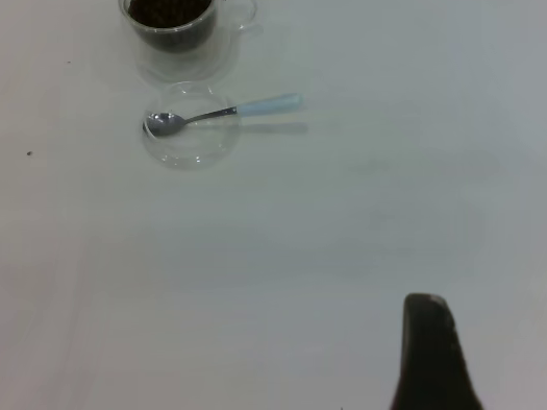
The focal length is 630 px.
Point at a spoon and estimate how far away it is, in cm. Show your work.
Position in the image: (164, 123)
Edge pixels: (143, 126), (300, 104)
Span in pixels = √((300 − 143)² + (126 − 104)²) = 159 px
Actual span ≈ 14.3 cm
Depth = focal length × actual span ÷ span in pixels = 630 × 14.3 ÷ 159 = 56.7 cm
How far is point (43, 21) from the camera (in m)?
0.648
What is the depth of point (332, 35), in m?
0.627
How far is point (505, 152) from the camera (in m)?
0.548
